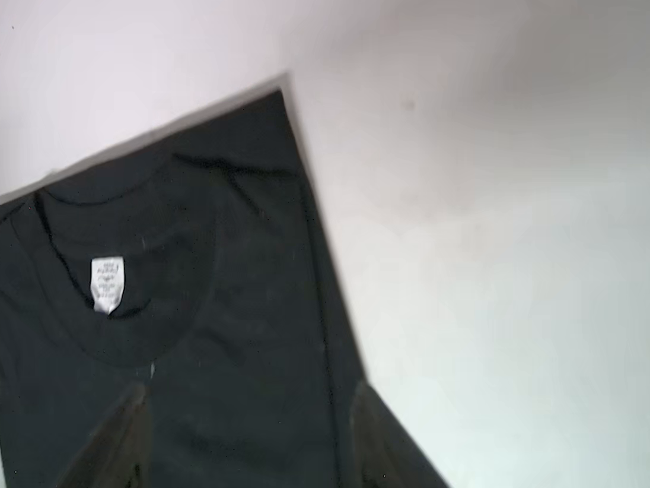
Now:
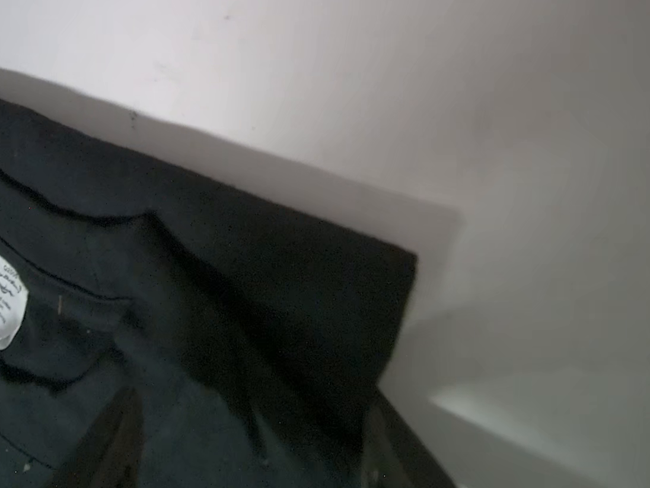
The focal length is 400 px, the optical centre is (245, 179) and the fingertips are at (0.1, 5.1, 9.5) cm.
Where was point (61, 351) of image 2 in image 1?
[151, 271]
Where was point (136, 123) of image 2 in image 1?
[152, 134]
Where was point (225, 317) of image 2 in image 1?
[221, 169]
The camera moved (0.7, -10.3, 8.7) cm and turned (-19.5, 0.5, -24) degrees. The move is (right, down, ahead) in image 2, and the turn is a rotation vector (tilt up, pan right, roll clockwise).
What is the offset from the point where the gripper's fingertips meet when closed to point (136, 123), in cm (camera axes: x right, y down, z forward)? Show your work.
Match in image 1: (152, 134)
Lens distortion: small
With the camera's turn undone = (152, 134) rotated by (19.5, -0.5, 24) degrees = (197, -53)
Shift in y = -53 − 123 = -176 px
Pixels from centre = -53 − 179 = -232 px
Depth = (focal length × move down − pixels from centre × move ahead) ÷ shift = (400 × (-10.3) − (-232) × 8.7) ÷ (-176) = (-4120 − (-2018.4)) ÷ (-176) = -2101.6 ÷ (-176) = 11.9 cm
Right of the camera = (x − centre x) × depth ÷ focal length = (136 − 245) × 11.9 ÷ 400 = -3.2 cm
Down from the camera = (y − centre y) × depth ÷ focal length = (123 − 179) × 11.9 ÷ 400 = -1.7 cm
From the fingertips = (right, down, depth) − fingertips = (-3.2, -1.7, 11.9) − (0.1, 5.1, 9.5) = (-3.3, -6.8, 2.4) cm
Between the fingers? no
